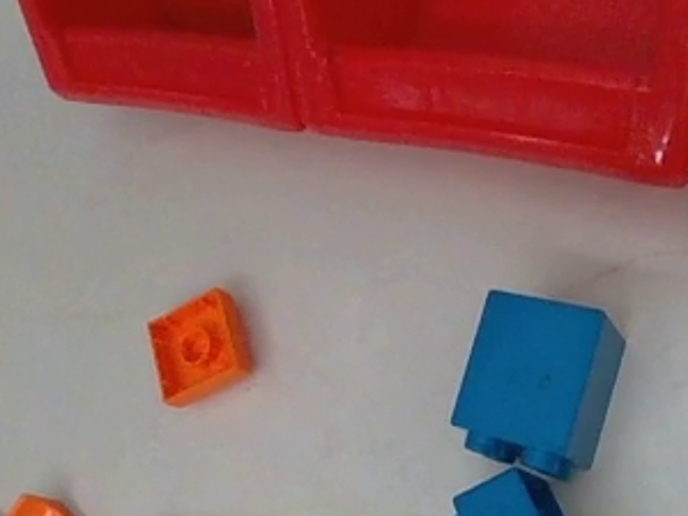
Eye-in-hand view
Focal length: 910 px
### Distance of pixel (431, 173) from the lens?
30.3 cm.

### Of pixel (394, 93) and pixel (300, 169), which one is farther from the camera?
Pixel (300, 169).

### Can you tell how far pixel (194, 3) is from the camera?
37.6 cm.

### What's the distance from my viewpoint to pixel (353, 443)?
28.3 cm.

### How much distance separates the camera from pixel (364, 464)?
27.9 cm.

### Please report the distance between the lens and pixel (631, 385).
25.2 cm.

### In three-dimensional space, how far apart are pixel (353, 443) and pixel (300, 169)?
10.2 cm.

